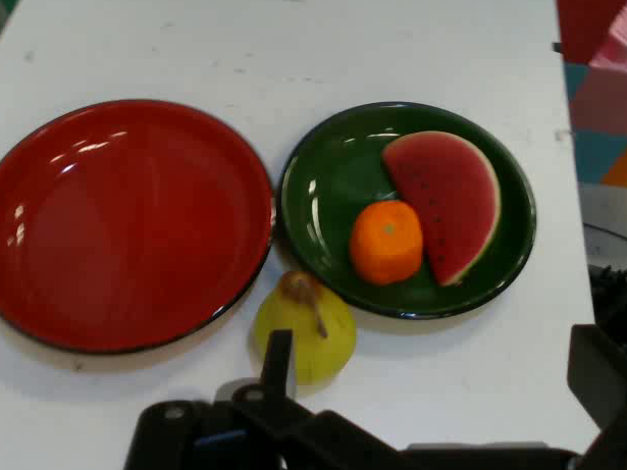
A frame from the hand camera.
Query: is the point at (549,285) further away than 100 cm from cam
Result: nope
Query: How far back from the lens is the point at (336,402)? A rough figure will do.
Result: around 47 cm
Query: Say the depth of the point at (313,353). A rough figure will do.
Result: around 43 cm
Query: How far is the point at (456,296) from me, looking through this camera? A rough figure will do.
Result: around 51 cm
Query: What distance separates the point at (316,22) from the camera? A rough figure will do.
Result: around 68 cm
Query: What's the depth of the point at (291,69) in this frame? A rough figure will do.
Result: around 64 cm
